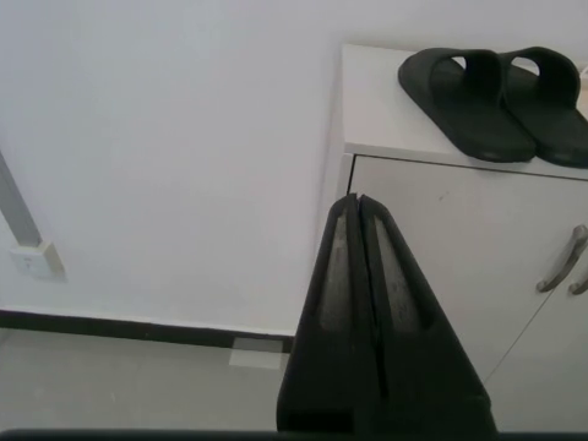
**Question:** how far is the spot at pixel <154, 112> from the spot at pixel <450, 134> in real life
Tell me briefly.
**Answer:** About 51.0 centimeters, straight-line.

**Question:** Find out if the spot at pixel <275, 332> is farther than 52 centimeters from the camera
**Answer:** yep

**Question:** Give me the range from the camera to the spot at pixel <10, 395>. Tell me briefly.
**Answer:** Maybe 97.3 centimeters.

